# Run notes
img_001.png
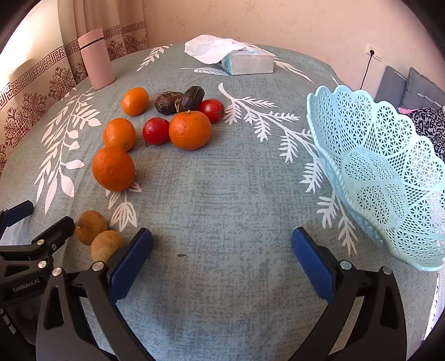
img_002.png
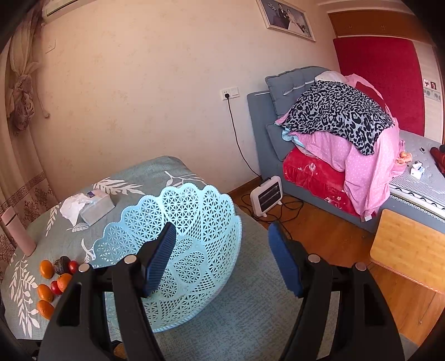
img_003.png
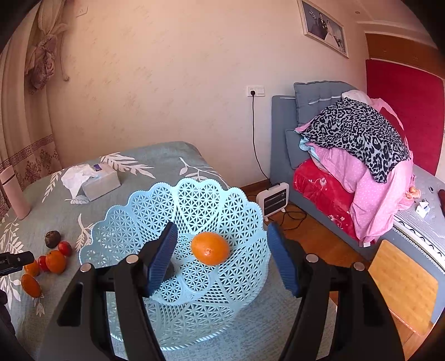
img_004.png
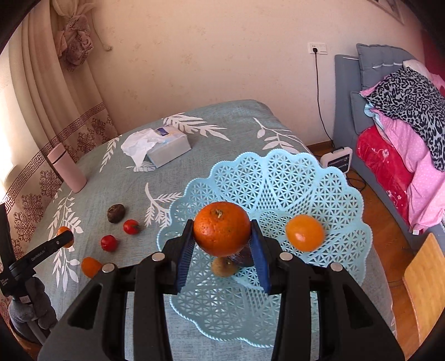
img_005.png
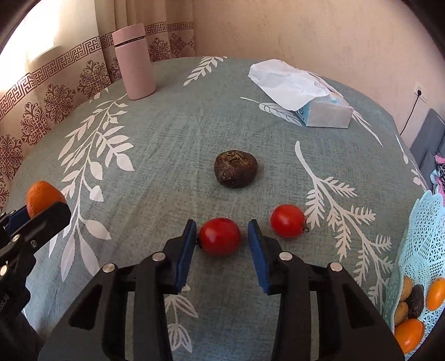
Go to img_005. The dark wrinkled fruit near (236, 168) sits 0.15 m from the camera.
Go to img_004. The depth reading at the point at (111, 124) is 0.95 m.
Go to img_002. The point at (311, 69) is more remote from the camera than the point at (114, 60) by 0.64 m.
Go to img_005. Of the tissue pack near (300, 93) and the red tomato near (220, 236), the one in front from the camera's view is the red tomato.
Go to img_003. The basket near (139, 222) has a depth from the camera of 0.23 m.
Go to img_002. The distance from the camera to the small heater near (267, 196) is 1.27 m.
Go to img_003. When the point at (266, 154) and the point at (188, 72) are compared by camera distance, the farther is the point at (266, 154).
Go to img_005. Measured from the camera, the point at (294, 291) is 0.05 m away.
